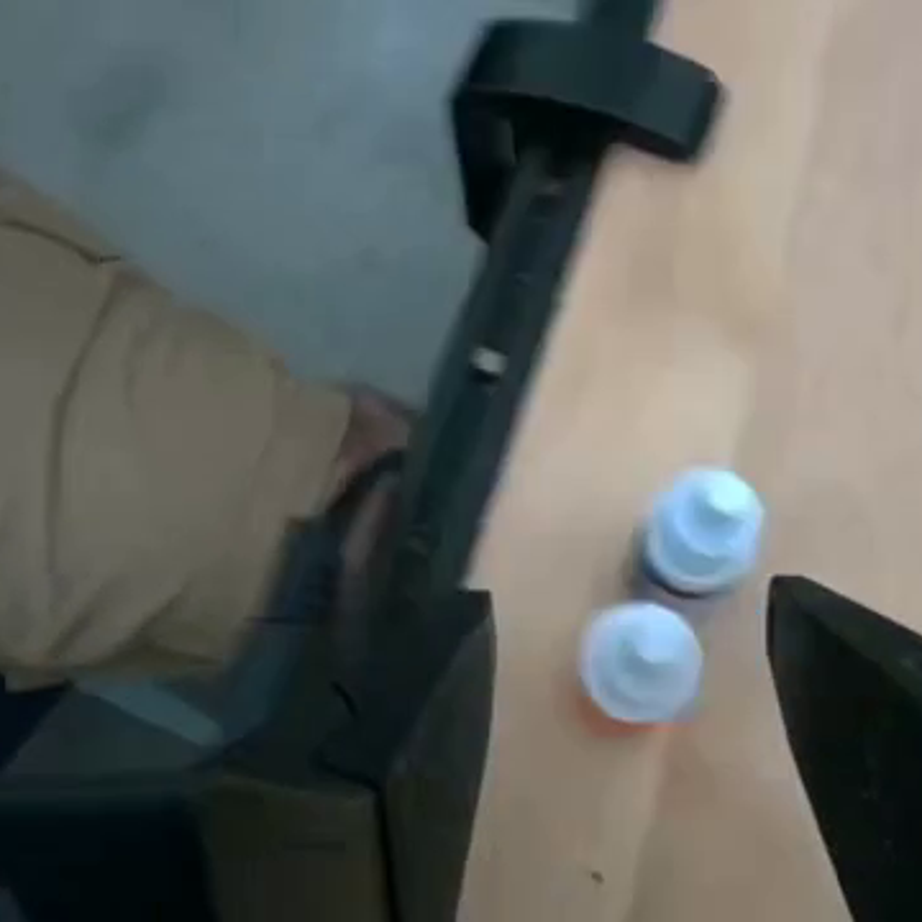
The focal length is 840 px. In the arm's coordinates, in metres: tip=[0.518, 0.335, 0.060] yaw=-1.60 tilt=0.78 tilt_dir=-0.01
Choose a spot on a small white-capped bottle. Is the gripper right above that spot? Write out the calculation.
Small white-capped bottle: at (708, 516)
Spot straight below the gripper: (633, 613)
Error right in the picture ≈ 0.011 m
Error up in the picture ≈ 0.013 m
Picture right, in the arm's axes = (cos(yaw), sin(yaw)) = (cos(-1.60), sin(-1.60)) = (-0.029, -1.000)
Picture up, in the arm's axes = (-sin(yaw), cos(yaw)) = (1.000, -0.029)
Move = error right * picture right + error up * picture up = 0.011 * (-0.029, -1.000) + 0.013 * (1.000, -0.029) = (0.013, -0.011) m
New position = tip + move = (0.518, 0.335) + (0.013, -0.011) = (0.531, 0.324) m
Length of the move = sqrt(0.013^2 + (-0.011)^2) = 0.017 m
Lined up (within 0.02 m)? 0.017 < 0.02, so yes
